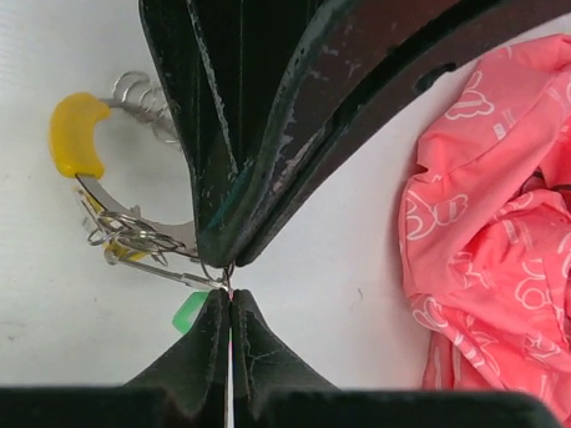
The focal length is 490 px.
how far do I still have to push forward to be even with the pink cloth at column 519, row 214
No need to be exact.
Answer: About 19 cm along the axis.
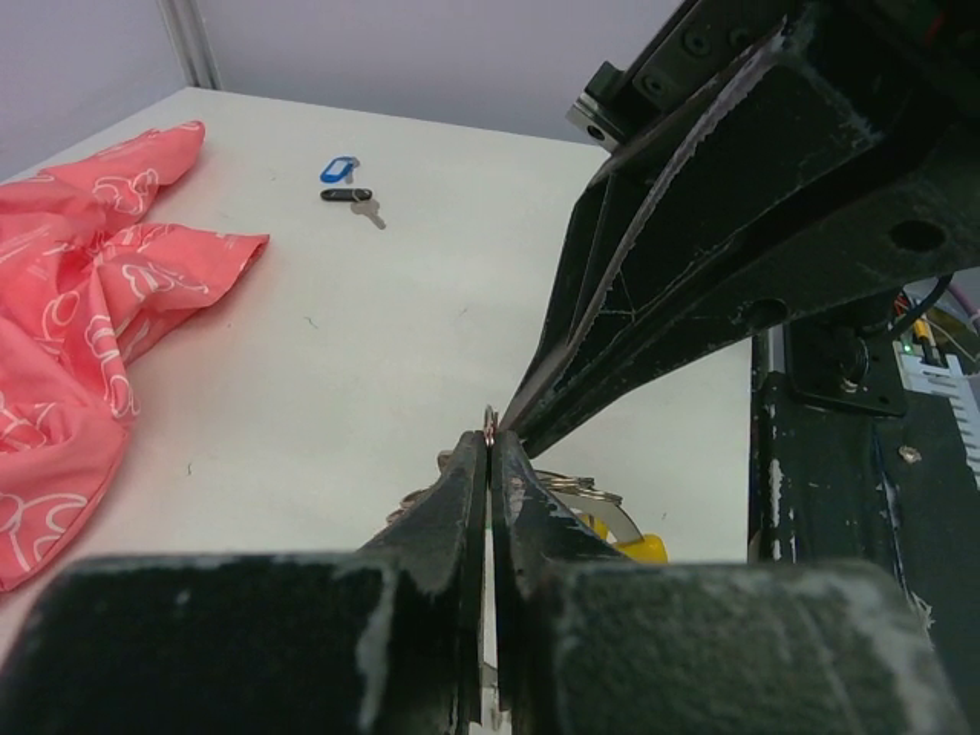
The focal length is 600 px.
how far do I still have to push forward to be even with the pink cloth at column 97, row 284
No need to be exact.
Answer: About 18 cm along the axis.
